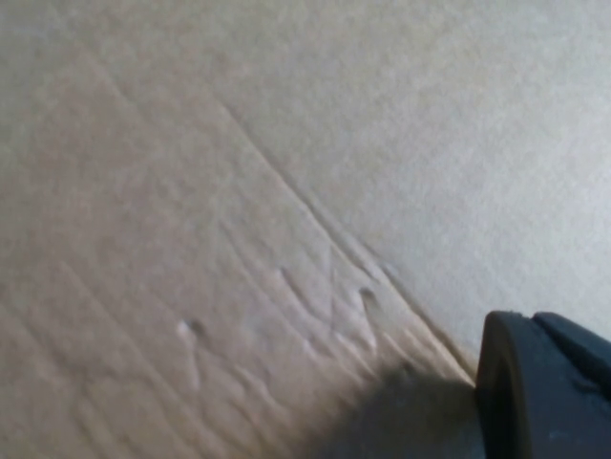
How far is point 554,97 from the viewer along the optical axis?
0.159 m

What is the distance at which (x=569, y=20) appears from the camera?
17.3cm

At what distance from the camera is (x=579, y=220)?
14.6cm

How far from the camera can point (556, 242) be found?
14.1 cm

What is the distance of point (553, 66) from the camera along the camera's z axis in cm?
16.3

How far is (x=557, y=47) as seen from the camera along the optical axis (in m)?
0.166

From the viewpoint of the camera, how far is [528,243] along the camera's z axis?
0.138 m

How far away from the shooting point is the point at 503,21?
0.162 m

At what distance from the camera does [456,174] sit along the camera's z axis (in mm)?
138
